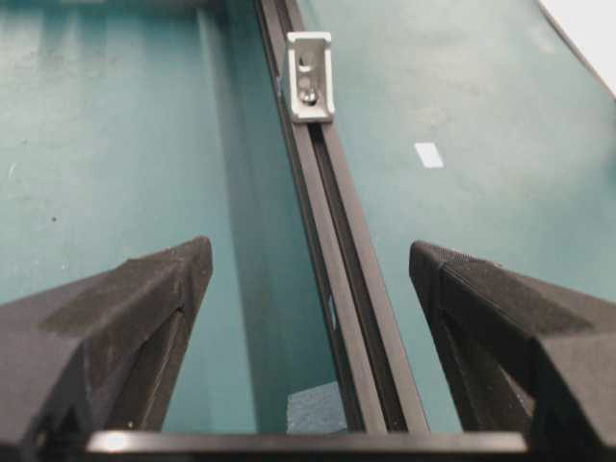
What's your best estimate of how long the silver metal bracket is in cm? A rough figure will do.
4
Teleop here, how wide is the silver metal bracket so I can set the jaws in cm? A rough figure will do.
2
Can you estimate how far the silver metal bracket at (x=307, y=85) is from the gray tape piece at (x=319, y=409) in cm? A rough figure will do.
14
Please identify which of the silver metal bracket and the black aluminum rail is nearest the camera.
black aluminum rail
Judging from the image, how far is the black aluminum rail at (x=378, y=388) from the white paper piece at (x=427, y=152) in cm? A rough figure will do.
16
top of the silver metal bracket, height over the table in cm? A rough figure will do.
6
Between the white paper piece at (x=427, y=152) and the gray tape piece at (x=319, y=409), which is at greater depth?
white paper piece
